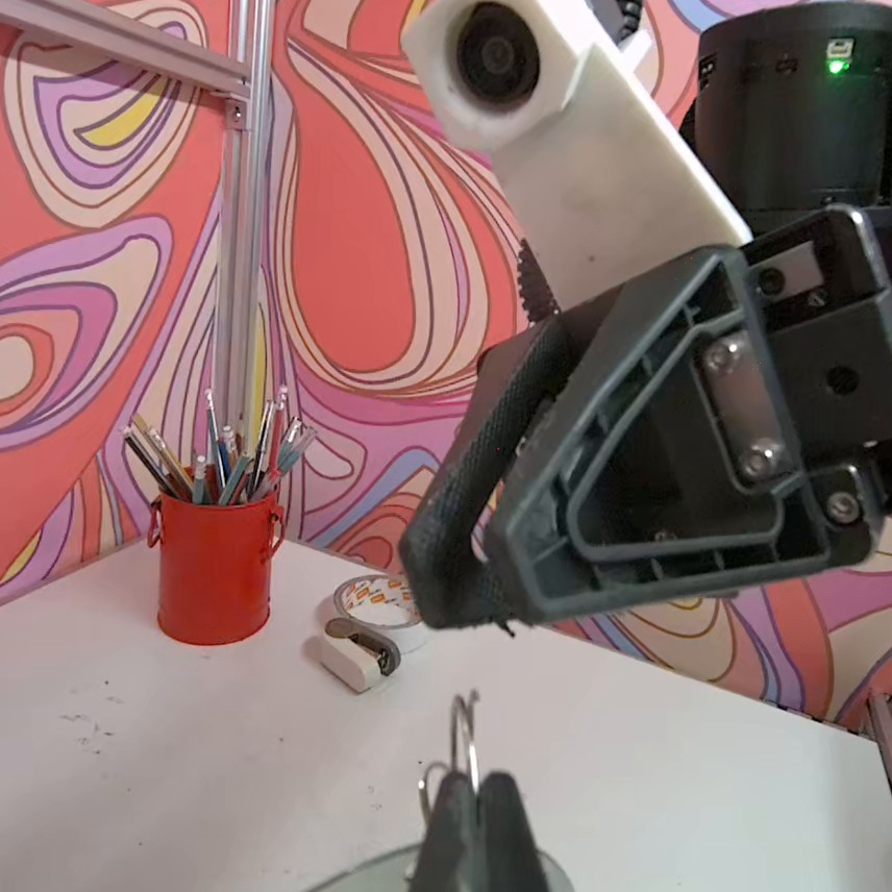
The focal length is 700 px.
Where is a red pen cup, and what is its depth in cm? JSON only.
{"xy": [220, 542], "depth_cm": 55.4}
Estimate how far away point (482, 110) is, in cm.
16.0
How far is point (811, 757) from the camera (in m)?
0.55
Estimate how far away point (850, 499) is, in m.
0.14
